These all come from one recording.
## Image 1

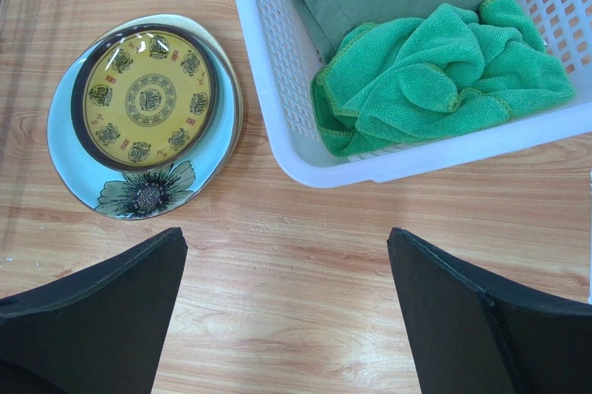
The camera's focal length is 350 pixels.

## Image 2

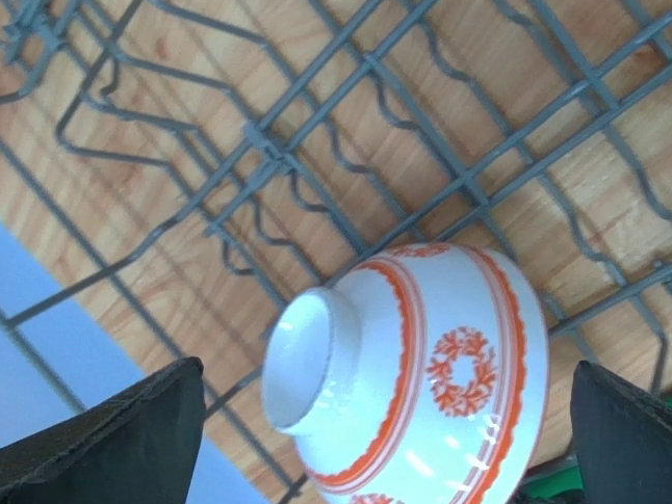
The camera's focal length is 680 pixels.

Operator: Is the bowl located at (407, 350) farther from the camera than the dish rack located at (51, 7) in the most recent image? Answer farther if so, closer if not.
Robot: closer
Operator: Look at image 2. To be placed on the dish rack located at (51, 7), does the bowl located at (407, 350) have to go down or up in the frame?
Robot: up
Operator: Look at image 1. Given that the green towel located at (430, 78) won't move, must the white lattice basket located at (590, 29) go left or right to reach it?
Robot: left
